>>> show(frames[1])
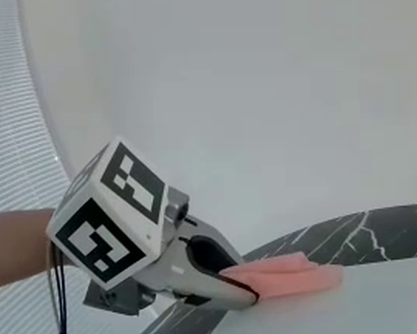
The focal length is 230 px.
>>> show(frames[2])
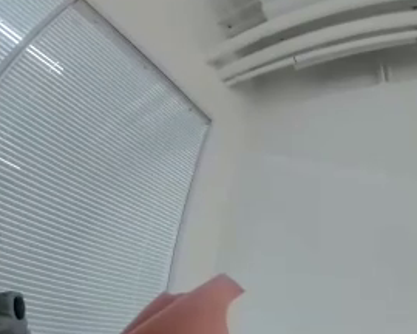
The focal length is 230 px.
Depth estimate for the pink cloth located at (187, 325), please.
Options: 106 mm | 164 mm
164 mm
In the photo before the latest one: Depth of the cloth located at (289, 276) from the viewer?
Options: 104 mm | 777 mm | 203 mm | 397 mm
203 mm
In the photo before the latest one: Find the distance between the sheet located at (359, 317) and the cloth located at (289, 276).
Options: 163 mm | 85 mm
85 mm
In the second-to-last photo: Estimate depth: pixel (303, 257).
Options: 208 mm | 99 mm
208 mm
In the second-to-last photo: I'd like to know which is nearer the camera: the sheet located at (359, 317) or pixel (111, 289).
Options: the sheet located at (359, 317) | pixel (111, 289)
the sheet located at (359, 317)
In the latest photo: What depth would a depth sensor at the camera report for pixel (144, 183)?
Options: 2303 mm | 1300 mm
1300 mm
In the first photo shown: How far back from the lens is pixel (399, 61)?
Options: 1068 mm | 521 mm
521 mm
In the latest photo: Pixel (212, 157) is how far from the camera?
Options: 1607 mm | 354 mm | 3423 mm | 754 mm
1607 mm
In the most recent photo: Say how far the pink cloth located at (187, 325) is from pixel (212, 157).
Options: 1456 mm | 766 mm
1456 mm
